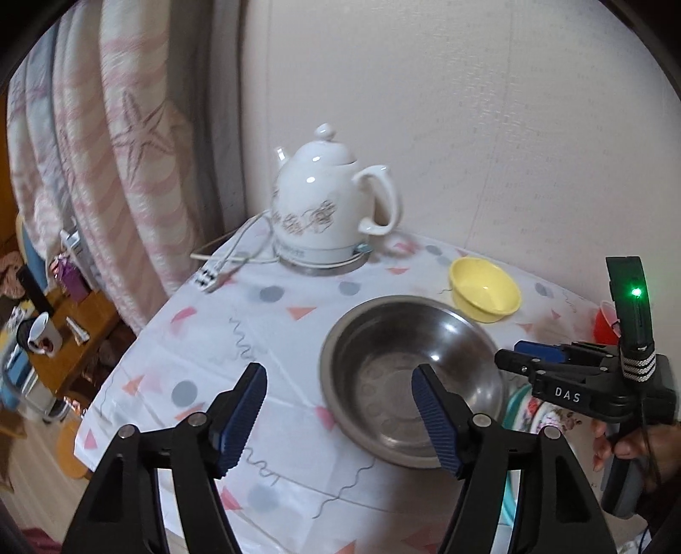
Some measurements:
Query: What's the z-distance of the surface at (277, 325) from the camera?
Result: 29.3 cm.
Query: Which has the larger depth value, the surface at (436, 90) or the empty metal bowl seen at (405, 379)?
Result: The surface at (436, 90).
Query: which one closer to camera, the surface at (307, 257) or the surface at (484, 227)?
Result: The surface at (307, 257).
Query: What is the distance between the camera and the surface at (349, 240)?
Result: 34.2 cm.
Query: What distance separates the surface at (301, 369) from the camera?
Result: 25.3 cm.
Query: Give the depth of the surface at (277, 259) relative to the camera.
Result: 38.3 cm.
